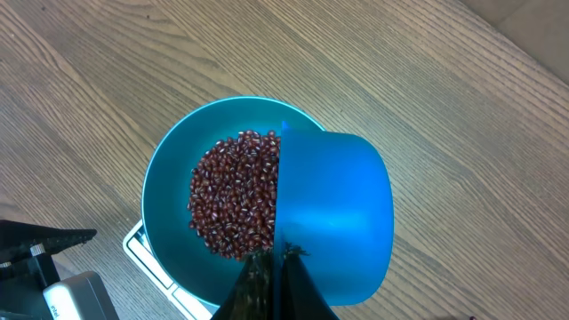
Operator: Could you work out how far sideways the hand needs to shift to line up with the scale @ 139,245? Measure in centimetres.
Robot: 15.6 cm left, roughly.
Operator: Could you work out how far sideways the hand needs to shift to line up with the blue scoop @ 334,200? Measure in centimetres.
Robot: 1.8 cm right, roughly.
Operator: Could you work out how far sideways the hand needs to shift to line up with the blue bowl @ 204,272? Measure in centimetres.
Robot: 6.8 cm left, roughly.
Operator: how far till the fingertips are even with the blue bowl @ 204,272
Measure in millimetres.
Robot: The blue bowl @ 204,272 is 116 mm ahead.
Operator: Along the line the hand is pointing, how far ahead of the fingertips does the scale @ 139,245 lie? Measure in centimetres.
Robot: Around 17.0 cm to go.
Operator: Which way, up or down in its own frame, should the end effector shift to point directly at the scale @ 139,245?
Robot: You'd move down.
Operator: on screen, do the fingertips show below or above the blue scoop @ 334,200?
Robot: In the picture, the fingertips are below the blue scoop @ 334,200.
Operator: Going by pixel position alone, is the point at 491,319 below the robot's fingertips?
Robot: Yes.
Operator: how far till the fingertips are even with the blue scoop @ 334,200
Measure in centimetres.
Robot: Close to 1.0 cm.
